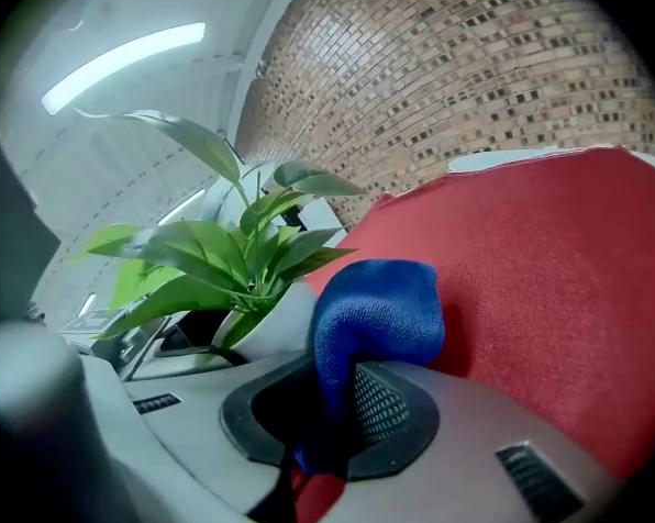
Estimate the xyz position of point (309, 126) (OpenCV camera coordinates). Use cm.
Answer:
(-19.6, -143.2, 149.5)

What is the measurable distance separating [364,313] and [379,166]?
162.4cm

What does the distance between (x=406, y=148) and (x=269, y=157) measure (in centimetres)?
198.8

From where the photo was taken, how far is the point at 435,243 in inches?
7.88

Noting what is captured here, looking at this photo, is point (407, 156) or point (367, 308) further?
point (407, 156)

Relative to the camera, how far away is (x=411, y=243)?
235 mm

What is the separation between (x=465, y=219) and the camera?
0.194 m

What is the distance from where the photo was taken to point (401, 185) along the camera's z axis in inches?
53.09

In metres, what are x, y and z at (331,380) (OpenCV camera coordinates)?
(0.002, 0.074, 0.090)

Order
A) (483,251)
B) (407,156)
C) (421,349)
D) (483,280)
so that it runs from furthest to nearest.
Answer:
(407,156) > (483,251) > (483,280) > (421,349)

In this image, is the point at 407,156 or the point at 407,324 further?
the point at 407,156

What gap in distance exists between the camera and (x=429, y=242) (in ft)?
0.693

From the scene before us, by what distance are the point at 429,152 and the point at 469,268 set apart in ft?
4.451

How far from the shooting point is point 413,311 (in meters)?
0.088

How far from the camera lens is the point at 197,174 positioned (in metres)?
3.315

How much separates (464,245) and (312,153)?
201.6cm

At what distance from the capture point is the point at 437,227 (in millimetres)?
221

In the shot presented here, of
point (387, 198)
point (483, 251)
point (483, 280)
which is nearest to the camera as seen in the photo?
point (483, 280)

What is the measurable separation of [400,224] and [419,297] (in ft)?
0.807

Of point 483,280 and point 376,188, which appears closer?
point 483,280

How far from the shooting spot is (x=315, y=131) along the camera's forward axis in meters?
1.494

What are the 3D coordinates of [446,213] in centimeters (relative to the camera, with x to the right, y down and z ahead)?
(19.5, -8.0, 23.4)

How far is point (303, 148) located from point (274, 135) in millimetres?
561
